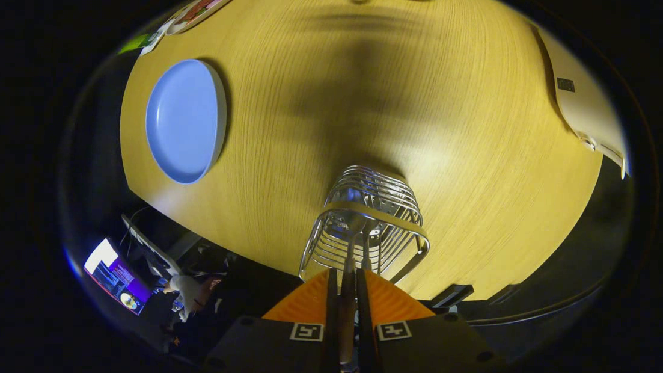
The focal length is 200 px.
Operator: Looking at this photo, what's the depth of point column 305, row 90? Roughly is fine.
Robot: 18 cm
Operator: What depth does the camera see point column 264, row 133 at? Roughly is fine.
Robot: 21 cm
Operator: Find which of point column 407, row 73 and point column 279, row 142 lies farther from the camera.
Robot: point column 279, row 142
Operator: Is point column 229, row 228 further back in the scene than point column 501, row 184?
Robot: yes
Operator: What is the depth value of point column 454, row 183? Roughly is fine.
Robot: 18 cm
